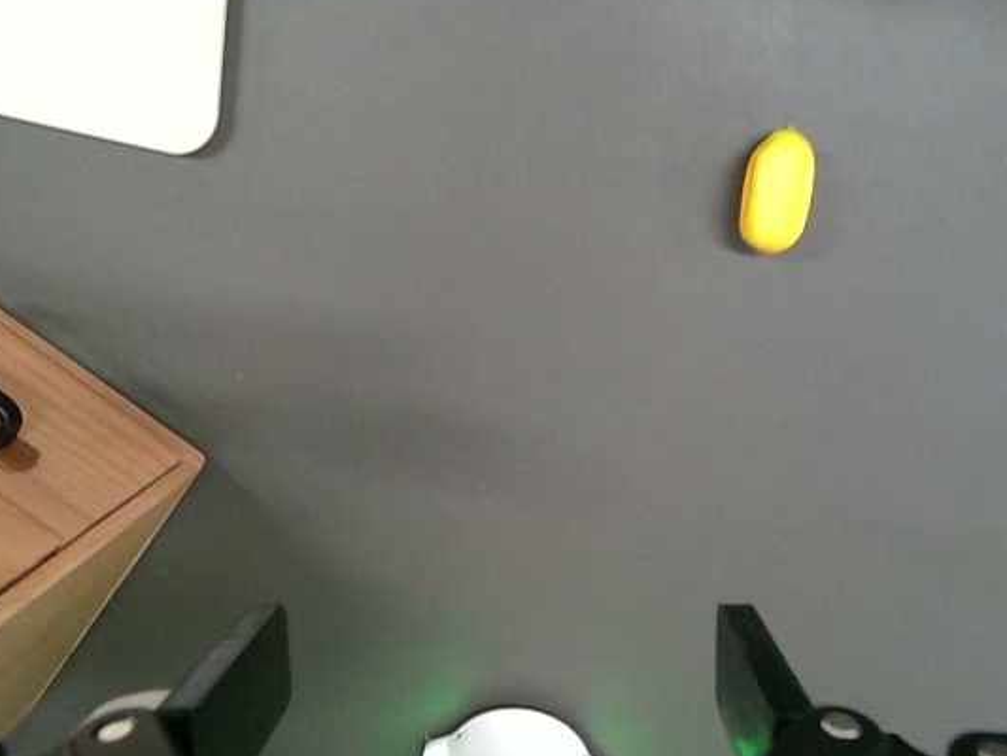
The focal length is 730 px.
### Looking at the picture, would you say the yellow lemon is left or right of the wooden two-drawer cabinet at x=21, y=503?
Right.

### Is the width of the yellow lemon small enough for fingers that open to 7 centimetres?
Yes.

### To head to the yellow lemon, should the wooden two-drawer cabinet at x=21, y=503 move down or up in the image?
Up.

